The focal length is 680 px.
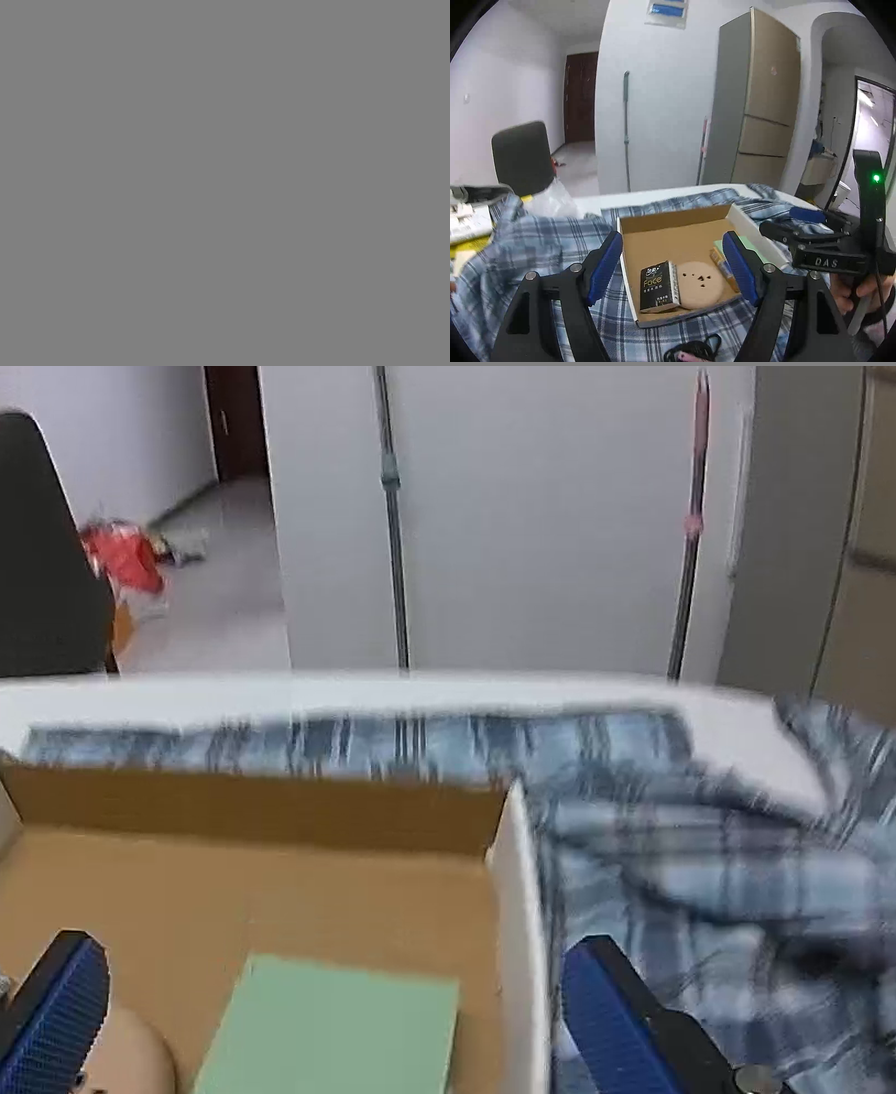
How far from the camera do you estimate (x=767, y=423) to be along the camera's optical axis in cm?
102.8

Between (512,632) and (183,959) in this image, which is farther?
(512,632)

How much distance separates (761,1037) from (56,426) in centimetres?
287.8

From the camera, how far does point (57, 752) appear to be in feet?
1.079

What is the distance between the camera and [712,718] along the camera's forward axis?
0.389m

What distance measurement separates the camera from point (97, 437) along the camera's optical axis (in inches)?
97.91

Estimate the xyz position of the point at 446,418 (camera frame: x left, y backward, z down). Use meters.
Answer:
(-0.015, -1.176, -0.579)

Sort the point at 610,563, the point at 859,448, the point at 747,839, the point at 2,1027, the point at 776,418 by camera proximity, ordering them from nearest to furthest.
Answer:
the point at 2,1027
the point at 747,839
the point at 859,448
the point at 776,418
the point at 610,563

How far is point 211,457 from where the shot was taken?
146.20 inches

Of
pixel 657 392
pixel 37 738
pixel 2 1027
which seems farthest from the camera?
pixel 657 392

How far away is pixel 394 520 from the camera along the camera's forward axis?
1267 mm

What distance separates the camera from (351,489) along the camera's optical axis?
1.261 meters

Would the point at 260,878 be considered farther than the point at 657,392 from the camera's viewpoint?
No

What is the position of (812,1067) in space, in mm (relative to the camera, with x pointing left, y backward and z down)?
(-137, -196, 116)

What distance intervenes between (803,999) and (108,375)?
3.280 metres

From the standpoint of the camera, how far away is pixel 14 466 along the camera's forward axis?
0.797 meters

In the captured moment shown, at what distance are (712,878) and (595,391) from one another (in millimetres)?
1118

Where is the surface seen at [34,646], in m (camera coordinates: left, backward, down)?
(0.670, -0.956, -0.146)

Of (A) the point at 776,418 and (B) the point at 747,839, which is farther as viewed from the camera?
(A) the point at 776,418

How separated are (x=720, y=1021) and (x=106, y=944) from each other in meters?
0.232

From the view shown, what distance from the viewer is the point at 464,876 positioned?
0.893 ft

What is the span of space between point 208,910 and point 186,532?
3.233 m

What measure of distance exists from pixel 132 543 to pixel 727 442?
77.30 inches
